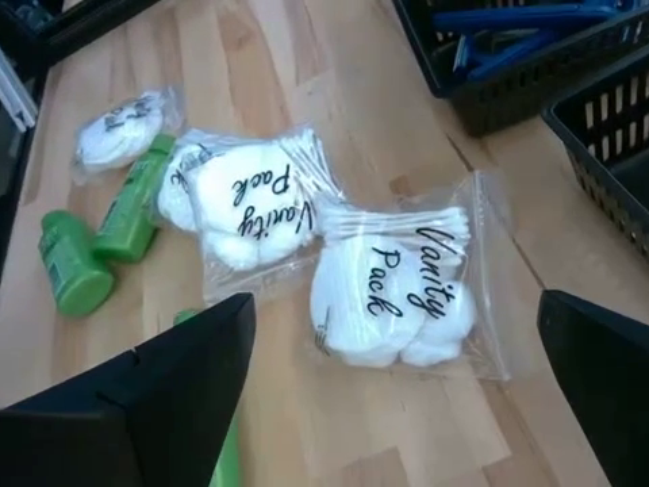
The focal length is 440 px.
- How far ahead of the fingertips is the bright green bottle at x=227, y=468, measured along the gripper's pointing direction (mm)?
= 49
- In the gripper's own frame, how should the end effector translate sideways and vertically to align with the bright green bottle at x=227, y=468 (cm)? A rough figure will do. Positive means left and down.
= 7, 11
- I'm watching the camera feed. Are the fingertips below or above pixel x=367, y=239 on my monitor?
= below
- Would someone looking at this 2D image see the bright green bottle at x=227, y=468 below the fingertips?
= yes
